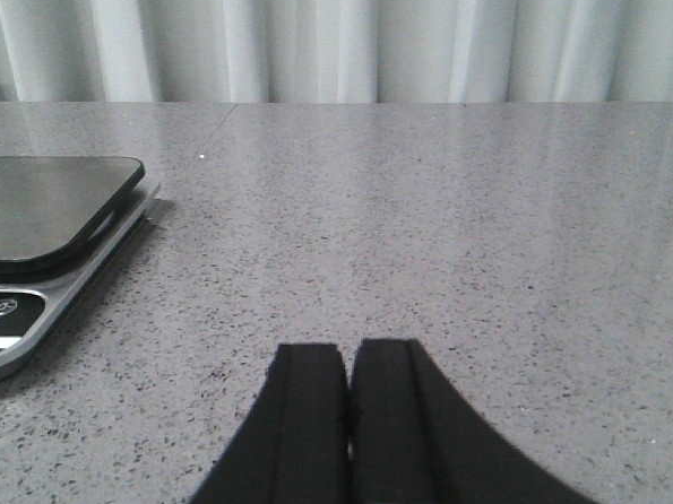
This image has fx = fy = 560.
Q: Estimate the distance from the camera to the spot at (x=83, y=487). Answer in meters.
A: 0.196 m
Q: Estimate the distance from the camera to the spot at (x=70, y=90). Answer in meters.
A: 0.700 m
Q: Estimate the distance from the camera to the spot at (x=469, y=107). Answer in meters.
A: 0.646 m
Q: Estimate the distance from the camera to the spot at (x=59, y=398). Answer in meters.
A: 0.233 m
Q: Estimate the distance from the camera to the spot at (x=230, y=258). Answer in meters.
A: 0.335 m
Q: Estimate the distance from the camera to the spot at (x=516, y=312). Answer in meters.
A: 0.285 m
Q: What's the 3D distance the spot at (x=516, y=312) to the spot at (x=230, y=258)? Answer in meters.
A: 0.165 m
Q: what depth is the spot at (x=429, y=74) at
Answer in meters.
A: 0.666 m
